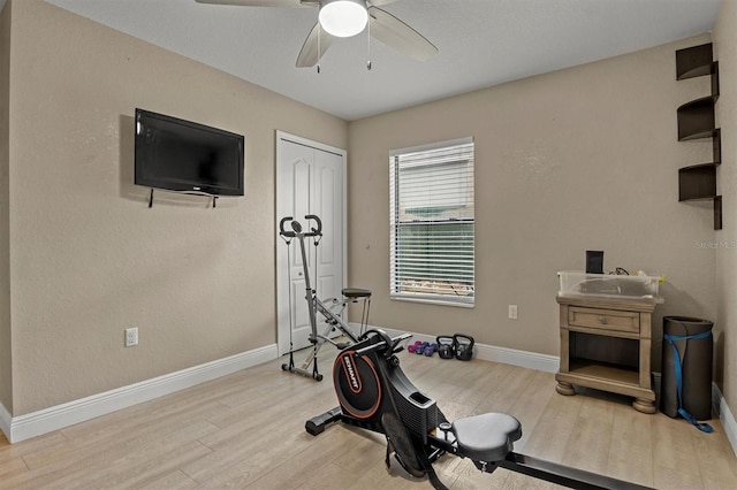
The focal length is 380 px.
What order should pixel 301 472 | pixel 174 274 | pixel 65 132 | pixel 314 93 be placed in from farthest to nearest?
pixel 314 93 → pixel 174 274 → pixel 65 132 → pixel 301 472

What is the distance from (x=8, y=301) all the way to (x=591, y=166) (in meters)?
4.28

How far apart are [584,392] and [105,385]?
351 cm

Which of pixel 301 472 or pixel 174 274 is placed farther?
pixel 174 274

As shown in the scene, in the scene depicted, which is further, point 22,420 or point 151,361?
point 151,361

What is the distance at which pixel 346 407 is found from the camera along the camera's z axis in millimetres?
2355

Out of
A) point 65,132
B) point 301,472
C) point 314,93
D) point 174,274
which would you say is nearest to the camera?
point 301,472

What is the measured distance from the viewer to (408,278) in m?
4.41

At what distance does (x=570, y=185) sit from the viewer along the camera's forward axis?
330 centimetres

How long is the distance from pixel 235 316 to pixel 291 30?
7.96ft

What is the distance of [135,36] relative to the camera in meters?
2.79

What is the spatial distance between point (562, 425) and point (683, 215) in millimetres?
1812

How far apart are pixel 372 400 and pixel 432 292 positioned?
85.0 inches

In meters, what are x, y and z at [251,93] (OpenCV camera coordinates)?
(-1.11, -1.44, 3.63)

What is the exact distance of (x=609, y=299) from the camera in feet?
9.09

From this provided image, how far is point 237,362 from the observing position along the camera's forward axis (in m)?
3.49

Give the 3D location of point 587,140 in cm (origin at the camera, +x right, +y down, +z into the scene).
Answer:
(186, -88, 322)

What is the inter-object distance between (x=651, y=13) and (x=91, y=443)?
4.44m

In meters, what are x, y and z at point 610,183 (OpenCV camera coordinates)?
(1.99, -0.51, 3.12)

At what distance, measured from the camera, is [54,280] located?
2.44 meters

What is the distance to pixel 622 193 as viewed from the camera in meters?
3.08

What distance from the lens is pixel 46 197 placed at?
7.89 feet

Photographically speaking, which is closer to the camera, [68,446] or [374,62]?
[68,446]
